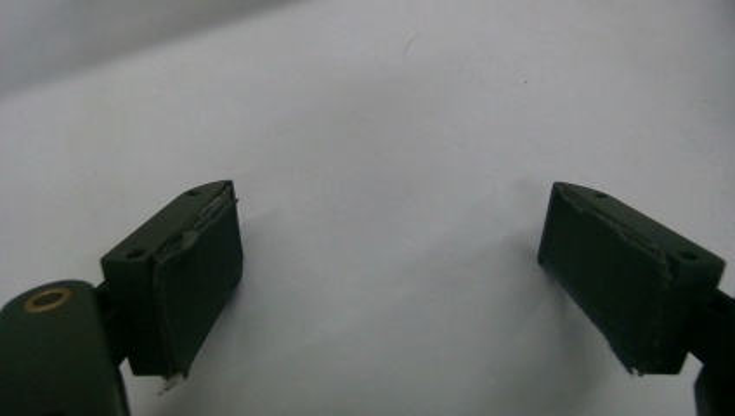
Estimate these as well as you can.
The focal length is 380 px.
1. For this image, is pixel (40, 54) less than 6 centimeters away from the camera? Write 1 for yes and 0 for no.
0
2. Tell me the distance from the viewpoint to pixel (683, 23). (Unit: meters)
0.145 meters
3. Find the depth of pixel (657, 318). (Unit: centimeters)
6.2 centimeters
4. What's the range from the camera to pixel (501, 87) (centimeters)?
13.0 centimeters
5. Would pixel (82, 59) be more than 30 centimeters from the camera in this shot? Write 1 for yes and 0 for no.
0
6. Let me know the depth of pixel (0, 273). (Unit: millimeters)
101 millimeters
